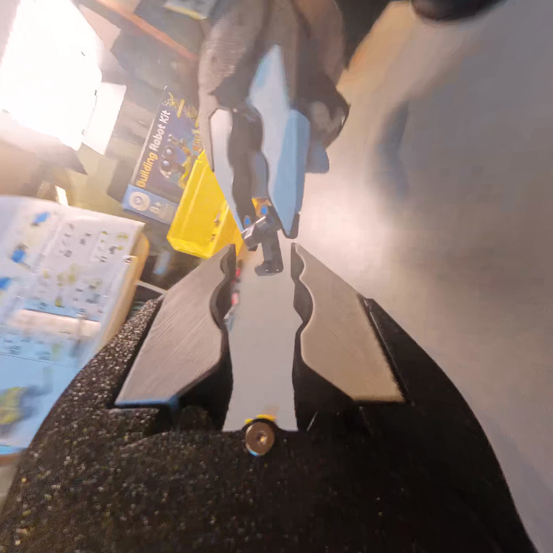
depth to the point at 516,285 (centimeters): 12.2
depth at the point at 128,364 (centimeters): 7.0
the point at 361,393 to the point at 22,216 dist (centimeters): 63.8
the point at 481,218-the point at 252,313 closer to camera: point at 481,218
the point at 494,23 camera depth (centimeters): 16.9
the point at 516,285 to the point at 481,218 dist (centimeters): 4.1
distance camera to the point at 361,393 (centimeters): 6.6
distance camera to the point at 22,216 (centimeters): 45.5
